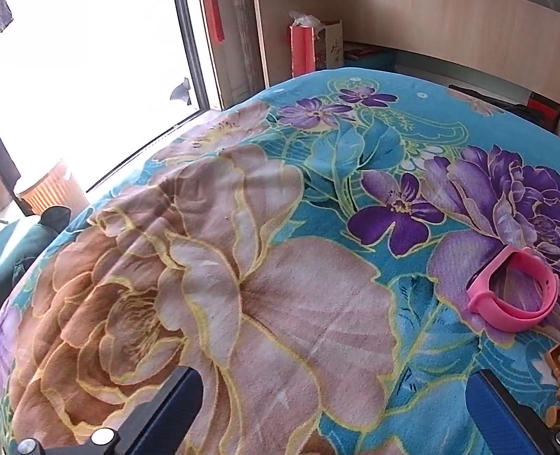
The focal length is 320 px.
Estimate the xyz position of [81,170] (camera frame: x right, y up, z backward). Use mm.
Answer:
(-1010, 322, -1361)

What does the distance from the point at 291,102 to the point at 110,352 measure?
0.296m

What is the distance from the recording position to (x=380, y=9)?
1155mm

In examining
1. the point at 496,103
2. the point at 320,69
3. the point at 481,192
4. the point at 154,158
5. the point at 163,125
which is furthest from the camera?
the point at 163,125

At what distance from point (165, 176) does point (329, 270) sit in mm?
157

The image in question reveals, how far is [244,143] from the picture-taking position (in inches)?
10.46

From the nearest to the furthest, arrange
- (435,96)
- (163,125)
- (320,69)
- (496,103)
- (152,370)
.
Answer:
(152,370), (435,96), (496,103), (320,69), (163,125)

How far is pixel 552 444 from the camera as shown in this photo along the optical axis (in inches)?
1.68

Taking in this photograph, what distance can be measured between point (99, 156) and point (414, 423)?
5.686 feet

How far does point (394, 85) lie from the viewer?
35.9 cm

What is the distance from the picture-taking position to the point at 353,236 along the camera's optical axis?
0.196 meters

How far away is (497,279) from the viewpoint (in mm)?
158

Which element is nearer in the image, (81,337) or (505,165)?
(81,337)

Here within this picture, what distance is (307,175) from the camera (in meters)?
0.224

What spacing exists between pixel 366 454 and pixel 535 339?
0.116 meters

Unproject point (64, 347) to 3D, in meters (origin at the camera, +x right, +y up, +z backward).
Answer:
(-0.141, -0.067, -0.157)

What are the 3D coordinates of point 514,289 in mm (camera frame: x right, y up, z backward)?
(141, -34, -151)

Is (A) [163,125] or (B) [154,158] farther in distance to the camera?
(A) [163,125]

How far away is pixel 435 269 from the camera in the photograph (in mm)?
170

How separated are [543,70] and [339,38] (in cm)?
85.0

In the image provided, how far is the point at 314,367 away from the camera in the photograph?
0.140 meters

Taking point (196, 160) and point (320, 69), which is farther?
point (320, 69)

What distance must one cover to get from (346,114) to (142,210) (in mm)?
213
